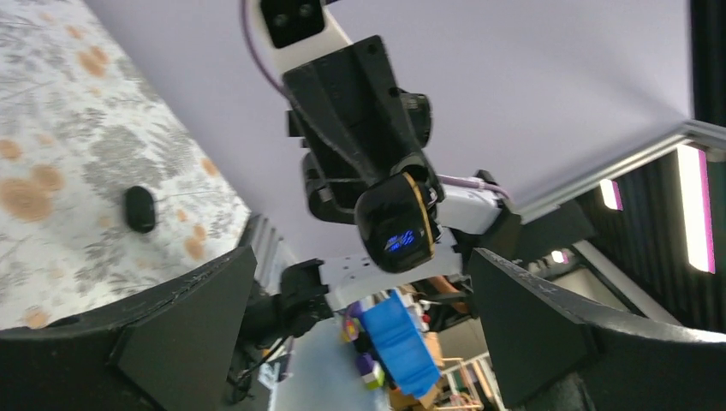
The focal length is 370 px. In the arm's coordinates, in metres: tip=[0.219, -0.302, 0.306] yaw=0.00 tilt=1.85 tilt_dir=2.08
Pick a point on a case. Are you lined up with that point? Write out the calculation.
Case: at (395, 227)
Where the gripper would land, going straight down: below the image
Error right in the image ≈ 0.004 m
Error up in the image ≈ 0.021 m
Image right, in the arm's axes = (cos(yaw), sin(yaw)) = (cos(0.00), sin(0.00)) = (1.000, 0.000)
Image up, in the arm's axes = (-sin(yaw), cos(yaw)) = (0.000, 1.000)
Move = error right · image right + error up · image up = 0.004 · (1.000, 0.000) + 0.021 · (0.000, 1.000) = (0.004, 0.021) m
Goal = tip + move = (0.219, -0.302) + (0.004, 0.021) = (0.223, -0.281) m
Length of the move = √(0.004² + 0.021²) = 0.021 m
Lined up (within 0.02 m)? 0.021 ≥ 0.02, so no
